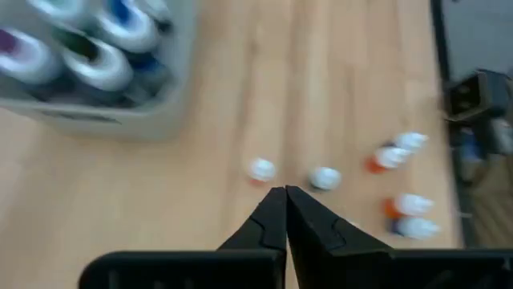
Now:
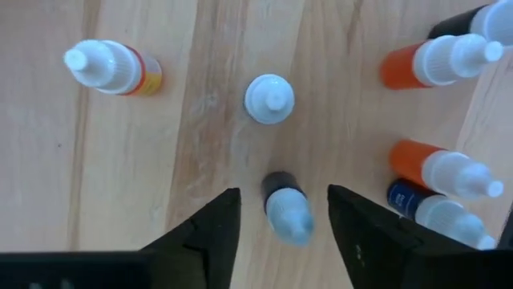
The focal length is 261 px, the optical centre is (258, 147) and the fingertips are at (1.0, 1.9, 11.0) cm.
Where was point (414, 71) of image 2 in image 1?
[379, 163]
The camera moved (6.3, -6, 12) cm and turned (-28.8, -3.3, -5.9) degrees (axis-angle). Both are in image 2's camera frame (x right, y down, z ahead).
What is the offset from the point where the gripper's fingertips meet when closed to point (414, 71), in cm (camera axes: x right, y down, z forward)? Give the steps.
Match in image 1: (379, 163)
Lens distortion: small, but there's too little parallax to triangulate reliably
Depth ≈ 9.7 cm
Right of the camera ≈ 5.9 cm
Down from the camera ≈ -2.9 cm
Offset = (right, down, depth) - fingertips = (5.9, -2.9, 9.7) - (1.0, 1.9, 11.0) = (4.9, -4.8, -1.3) cm
If I closed now, would that point be between the fingertips? no
